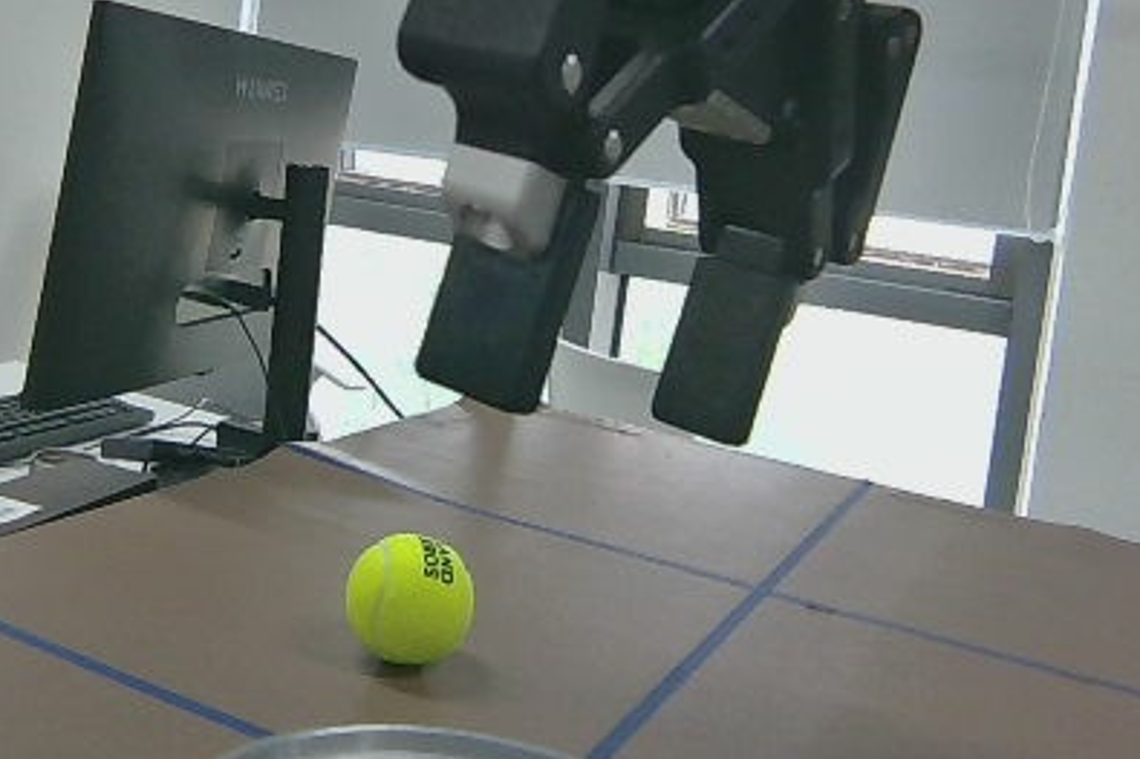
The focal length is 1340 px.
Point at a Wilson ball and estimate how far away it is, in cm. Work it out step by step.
Pixel: (408, 584)
Edges: (409, 535), (409, 665)
Span in pixels = 665 - 535 = 130 px
Physical span ~ 6.5 cm
Depth = focal length * physical span / span in pixels = 1340 * 6.5 / 130 = 67.0 cm
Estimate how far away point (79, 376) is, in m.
1.050
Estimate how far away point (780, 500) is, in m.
1.140
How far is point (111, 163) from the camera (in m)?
1.038
